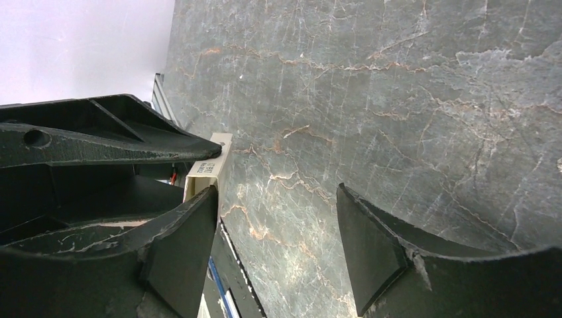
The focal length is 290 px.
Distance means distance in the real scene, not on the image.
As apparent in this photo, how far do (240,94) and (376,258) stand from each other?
253mm

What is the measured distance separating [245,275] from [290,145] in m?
0.15

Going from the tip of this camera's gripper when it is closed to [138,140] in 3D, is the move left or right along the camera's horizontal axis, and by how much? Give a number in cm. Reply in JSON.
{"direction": "left", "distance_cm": 7.4}

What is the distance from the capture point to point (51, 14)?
21.27 inches

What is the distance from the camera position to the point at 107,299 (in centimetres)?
5.7

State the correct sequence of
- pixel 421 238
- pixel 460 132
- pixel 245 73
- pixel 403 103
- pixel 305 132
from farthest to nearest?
pixel 245 73 > pixel 305 132 > pixel 403 103 > pixel 460 132 > pixel 421 238

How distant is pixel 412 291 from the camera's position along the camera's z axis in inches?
2.53

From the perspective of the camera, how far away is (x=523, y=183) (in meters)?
0.11

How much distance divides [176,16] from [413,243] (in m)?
0.60

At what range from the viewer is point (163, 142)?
153mm

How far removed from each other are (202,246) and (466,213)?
0.372 feet

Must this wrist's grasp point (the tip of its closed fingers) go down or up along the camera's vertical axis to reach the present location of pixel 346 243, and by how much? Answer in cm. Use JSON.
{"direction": "down", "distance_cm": 2.1}

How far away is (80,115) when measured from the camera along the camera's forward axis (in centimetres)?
15.9

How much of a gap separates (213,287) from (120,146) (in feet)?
0.90

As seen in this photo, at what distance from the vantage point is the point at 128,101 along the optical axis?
177mm

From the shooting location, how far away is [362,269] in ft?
0.33

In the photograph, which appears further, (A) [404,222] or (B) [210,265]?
(B) [210,265]

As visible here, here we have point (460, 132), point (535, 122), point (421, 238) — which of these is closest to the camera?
point (421, 238)

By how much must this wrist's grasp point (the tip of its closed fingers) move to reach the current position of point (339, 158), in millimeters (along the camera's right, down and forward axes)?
(41, -18, 37)

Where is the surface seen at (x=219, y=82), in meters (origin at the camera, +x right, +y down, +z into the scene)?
(-0.076, -0.097, 0.359)

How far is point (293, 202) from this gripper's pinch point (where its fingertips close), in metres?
0.08

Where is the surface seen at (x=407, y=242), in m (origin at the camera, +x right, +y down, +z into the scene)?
(0.035, 0.022, 0.077)

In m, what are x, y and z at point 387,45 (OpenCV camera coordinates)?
(0.060, -0.064, 0.158)

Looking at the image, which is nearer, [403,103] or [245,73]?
[403,103]

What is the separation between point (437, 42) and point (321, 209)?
0.12 m

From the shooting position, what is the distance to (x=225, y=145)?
16.6 centimetres

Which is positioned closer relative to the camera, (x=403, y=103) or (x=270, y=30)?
(x=403, y=103)
